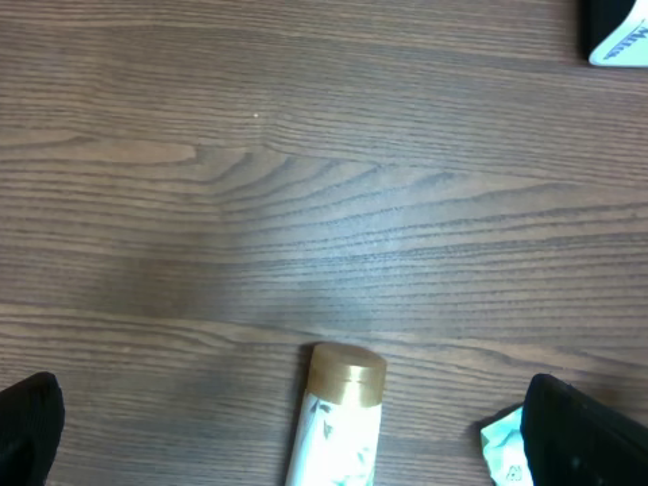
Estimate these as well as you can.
the spot at [296, 72] z-depth: 31.7 centimetres
range to the spot at [138, 153]: 29.9 centimetres
depth to the spot at [56, 305]: 28.6 centimetres
